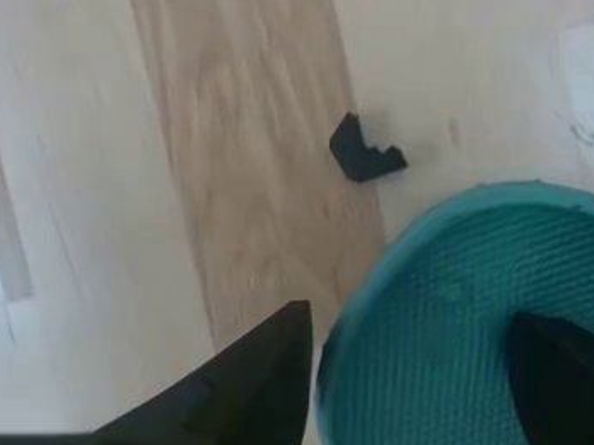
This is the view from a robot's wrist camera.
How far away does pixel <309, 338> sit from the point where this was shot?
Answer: ~96 mm
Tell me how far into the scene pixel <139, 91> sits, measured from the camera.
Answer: ~109 mm
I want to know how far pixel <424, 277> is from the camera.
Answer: ~100 mm
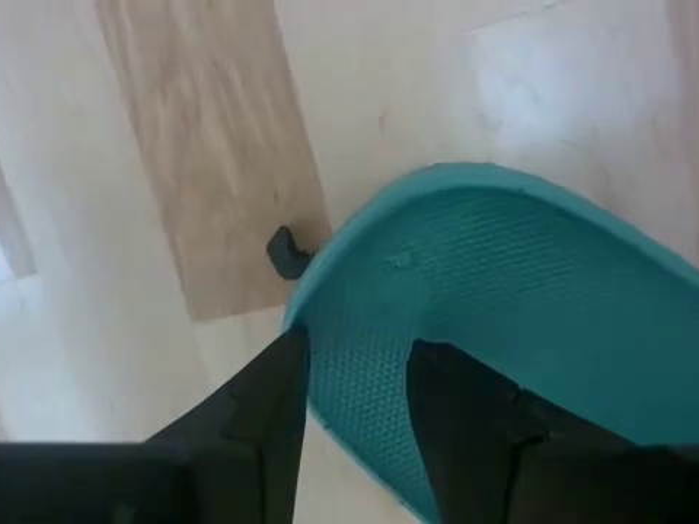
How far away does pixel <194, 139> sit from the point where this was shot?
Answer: ~120 mm
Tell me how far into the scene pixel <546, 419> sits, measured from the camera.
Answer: ~67 mm
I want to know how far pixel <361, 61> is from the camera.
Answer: ~114 mm
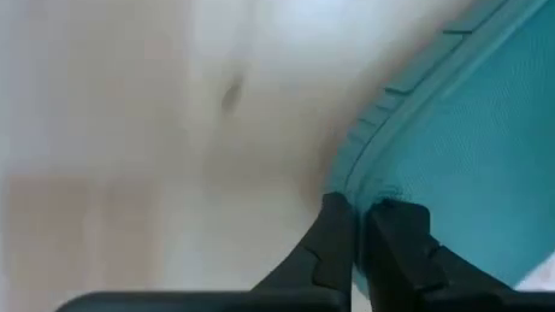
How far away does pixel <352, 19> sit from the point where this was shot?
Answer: ~110 mm
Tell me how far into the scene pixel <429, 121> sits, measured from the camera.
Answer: ~107 mm
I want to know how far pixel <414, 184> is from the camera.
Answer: ~115 mm
